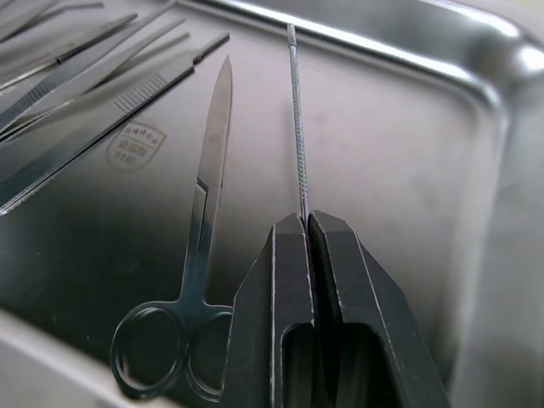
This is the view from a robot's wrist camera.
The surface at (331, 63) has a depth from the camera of 15.9 cm.
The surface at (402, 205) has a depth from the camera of 12.5 cm.
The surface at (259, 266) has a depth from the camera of 7.0 cm.
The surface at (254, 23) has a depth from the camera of 16.8 cm.
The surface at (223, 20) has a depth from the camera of 17.1 cm.
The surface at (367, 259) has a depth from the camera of 7.0 cm.
